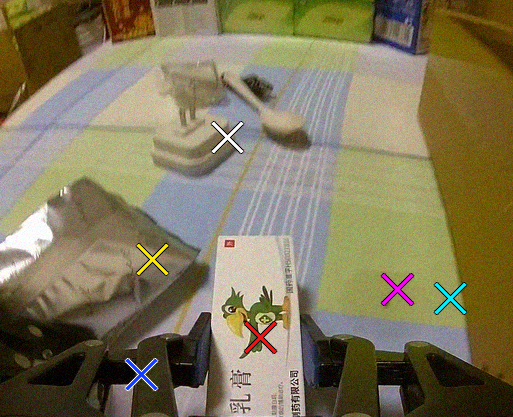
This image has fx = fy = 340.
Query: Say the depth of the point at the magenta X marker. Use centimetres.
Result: 20.2 cm
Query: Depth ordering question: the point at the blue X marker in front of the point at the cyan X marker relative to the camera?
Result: Yep
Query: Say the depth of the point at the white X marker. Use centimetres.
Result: 30.7 cm
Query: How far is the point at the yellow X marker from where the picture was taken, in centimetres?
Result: 17.5 cm
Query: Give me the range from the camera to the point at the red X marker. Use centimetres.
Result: 12.4 cm
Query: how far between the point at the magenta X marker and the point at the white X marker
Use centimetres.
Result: 19.3 cm
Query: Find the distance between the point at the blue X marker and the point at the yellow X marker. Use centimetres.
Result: 11.0 cm
